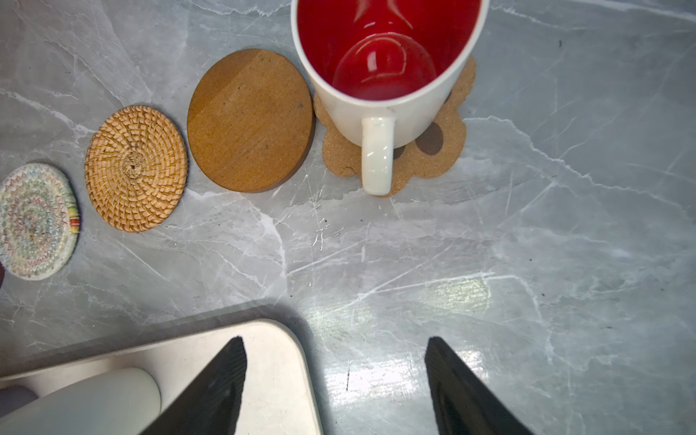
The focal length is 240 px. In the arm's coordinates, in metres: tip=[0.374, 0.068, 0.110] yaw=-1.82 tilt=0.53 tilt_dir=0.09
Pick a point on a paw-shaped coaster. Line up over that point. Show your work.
Paw-shaped coaster: pixel (448, 139)
Spot straight below the gripper: (361, 283)
Gap right in the image ≈ 0.064 m
Gap up in the image ≈ 0.101 m
Image right, in the arm's axes = (cos(yaw), sin(yaw)) = (cos(-1.82), sin(-1.82)) = (-0.247, -0.969)
Image up, in the arm's axes = (-sin(yaw), cos(yaw)) = (0.969, -0.247)
Move = gap right × image right + gap up × image up = 0.064 × (-0.247, -0.969) + 0.101 × (0.969, -0.247) = (0.082, -0.087) m
Goal = tip + move = (0.374, 0.068) + (0.082, -0.087) = (0.456, -0.019) m
Distance to move = √(0.082² + (-0.087)²) = 0.120 m
Lined up before moving (within 0.02 m)? 0.120 ≥ 0.02, so no
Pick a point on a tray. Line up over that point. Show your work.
Tray: pixel (278, 377)
Spot straight below the gripper: (361, 283)
Gap right in the image ≈ -0.067 m
Gap up in the image ≈ -0.073 m
Image right, in the arm's axes = (cos(yaw), sin(yaw)) = (cos(-1.82), sin(-1.82)) = (-0.247, -0.969)
Image up, in the arm's axes = (-sin(yaw), cos(yaw)) = (0.969, -0.247)
Move = gap right × image right + gap up × image up = -0.067 × (-0.247, -0.969) + (-0.073) × (0.969, -0.247) = (-0.054, 0.083) m
Goal = tip + move = (0.374, 0.068) + (-0.054, 0.083) = (0.320, 0.151) m
Distance to move = √((-0.054)² + 0.083²) = 0.099 m
Lined up before moving (within 0.02 m)? 0.099 ≥ 0.02, so no
